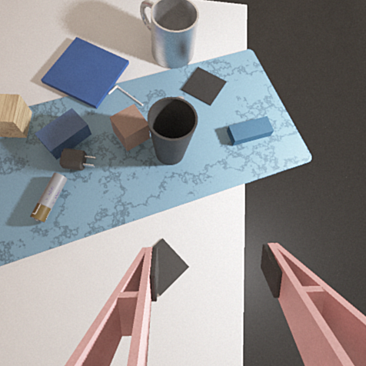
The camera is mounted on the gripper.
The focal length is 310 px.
Estimate depth: the charger located at <75, 159>. Answer in centimetres. -> 44.1 cm
Estimate depth: the cup located at <171, 125>. Answer in centimetres. -> 45.2 cm
Estimate depth: the battery located at <48, 198>. Answer in centimetres. -> 42.1 cm
Estimate depth: point <78, 146>. Answer in centimetres. -> 47.4 cm
Estimate depth: the tile located at <168, 266>. Answer in centimetres. -> 42.1 cm
Estimate depth: the hex key located at <125, 93>. Answer in centimetres. -> 51.1 cm
Tell me how far into the scene the block located at <130, 127> sits, measured from the camera. Answer in centimetres. -> 44.4 cm
What's the range from the camera to point <304, 227>, in centimetres? -> 125.3 cm
